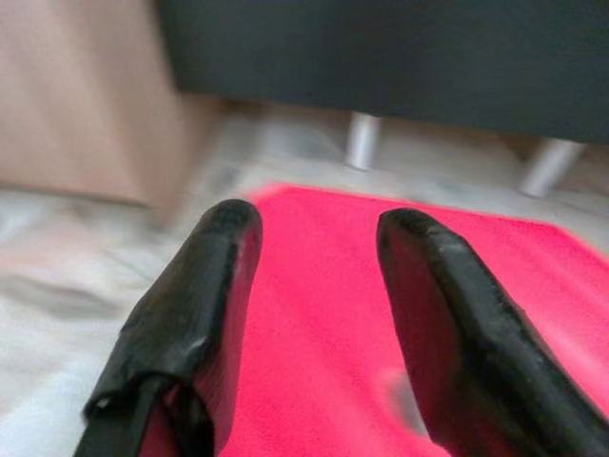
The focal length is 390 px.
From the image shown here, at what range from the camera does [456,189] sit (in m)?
0.869

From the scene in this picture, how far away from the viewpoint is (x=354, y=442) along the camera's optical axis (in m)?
0.163

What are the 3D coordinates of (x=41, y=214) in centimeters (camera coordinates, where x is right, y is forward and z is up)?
(-54.8, 80.3, 2.2)

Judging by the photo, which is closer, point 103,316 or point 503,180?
point 103,316

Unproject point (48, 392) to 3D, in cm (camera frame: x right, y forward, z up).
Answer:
(-38.6, 58.0, -25.5)

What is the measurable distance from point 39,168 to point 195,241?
78.8cm

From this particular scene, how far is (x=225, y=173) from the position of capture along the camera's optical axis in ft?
2.866

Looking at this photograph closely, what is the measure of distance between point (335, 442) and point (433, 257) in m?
0.129

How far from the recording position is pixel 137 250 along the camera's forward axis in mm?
758

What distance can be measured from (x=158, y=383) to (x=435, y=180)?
901 mm

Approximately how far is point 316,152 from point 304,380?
788 millimetres

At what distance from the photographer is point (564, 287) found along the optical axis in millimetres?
219

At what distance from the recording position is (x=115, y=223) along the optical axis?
2.606 ft

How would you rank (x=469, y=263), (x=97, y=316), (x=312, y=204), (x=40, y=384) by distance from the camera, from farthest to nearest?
(x=97, y=316)
(x=40, y=384)
(x=312, y=204)
(x=469, y=263)

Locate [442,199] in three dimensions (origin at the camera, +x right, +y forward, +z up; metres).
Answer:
(0.313, 0.850, 0.057)

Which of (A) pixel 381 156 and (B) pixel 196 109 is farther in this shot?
(A) pixel 381 156

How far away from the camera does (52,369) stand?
0.601 m

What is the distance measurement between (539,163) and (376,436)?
836mm

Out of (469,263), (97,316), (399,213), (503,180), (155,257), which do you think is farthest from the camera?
(503,180)

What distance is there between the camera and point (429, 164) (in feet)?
3.020

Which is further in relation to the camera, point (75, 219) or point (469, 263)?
point (75, 219)

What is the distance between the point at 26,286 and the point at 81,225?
150 mm

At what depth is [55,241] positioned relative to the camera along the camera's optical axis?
76.7 centimetres
